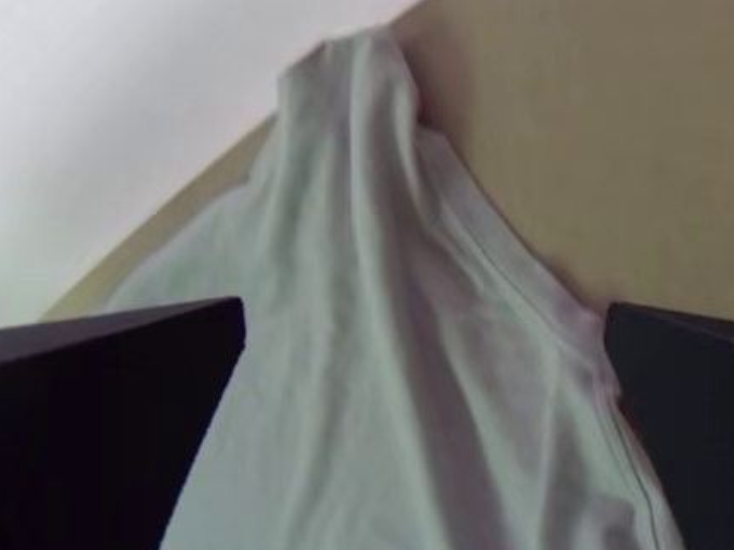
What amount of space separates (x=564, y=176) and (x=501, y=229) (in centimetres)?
4.8

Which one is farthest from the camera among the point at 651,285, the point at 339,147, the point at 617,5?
the point at 339,147

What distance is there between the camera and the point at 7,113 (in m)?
0.480

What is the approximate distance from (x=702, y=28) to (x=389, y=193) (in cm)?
22.8

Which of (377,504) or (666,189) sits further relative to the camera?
(377,504)

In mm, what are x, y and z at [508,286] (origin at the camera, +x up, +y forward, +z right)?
(-8, 324, 79)

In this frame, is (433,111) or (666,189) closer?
(666,189)

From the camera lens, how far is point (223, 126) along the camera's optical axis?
557 mm

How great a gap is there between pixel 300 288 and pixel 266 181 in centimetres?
11.3

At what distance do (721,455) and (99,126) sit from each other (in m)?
0.576

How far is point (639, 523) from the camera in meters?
0.248

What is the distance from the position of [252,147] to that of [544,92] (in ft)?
0.933

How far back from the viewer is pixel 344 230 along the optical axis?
41.7 centimetres

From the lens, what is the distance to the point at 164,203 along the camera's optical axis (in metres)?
0.636

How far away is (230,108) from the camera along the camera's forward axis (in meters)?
0.536

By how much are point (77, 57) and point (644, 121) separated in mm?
452

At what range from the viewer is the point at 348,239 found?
413 millimetres

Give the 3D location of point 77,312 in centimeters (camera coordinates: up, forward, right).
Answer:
(-6.3, 70.9, -38.2)

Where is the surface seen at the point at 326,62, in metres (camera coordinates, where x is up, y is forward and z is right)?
(0.180, 0.475, -0.037)

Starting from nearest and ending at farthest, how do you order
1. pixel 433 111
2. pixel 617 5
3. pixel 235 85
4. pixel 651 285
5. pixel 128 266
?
1. pixel 651 285
2. pixel 617 5
3. pixel 433 111
4. pixel 235 85
5. pixel 128 266

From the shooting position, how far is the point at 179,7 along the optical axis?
0.425 metres

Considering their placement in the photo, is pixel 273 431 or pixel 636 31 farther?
pixel 273 431

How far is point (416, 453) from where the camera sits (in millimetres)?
336
